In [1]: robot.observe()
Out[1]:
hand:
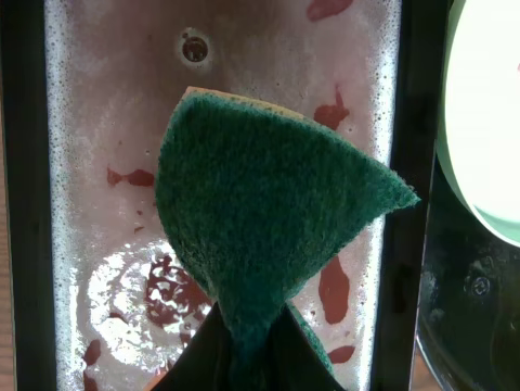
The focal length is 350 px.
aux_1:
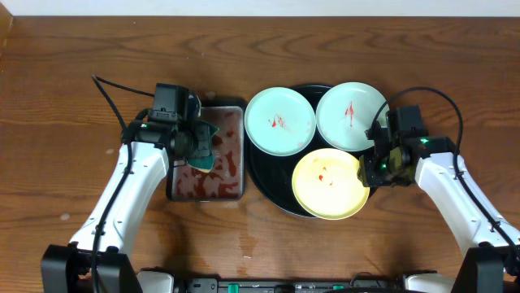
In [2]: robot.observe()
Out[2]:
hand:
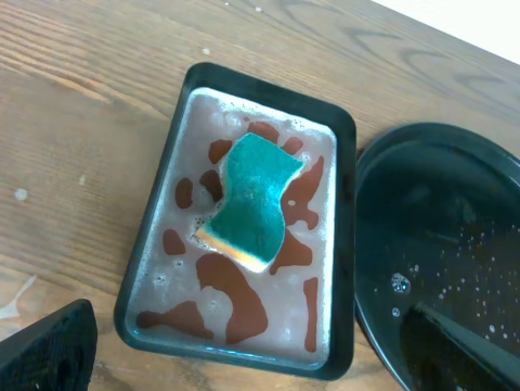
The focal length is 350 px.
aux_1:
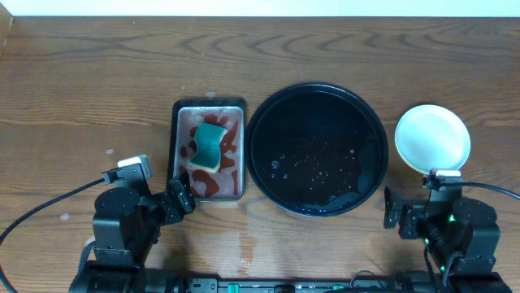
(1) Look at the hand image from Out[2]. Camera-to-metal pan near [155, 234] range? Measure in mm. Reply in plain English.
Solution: The camera is 293 mm from the metal pan near [155, 234].
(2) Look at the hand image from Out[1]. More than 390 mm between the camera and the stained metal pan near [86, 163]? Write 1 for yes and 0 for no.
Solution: 0
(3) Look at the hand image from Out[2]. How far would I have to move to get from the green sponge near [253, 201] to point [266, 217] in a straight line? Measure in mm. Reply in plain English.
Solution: Looks like 19 mm.
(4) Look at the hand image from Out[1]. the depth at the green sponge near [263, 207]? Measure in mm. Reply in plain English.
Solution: Approximately 81 mm.
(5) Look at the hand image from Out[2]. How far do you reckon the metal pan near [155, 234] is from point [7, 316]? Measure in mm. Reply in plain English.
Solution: About 119 mm, straight-line.
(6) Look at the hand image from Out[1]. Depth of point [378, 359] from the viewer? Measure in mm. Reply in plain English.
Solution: Roughly 213 mm.
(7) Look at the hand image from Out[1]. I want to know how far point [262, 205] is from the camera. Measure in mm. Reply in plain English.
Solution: I'd estimate 81 mm.
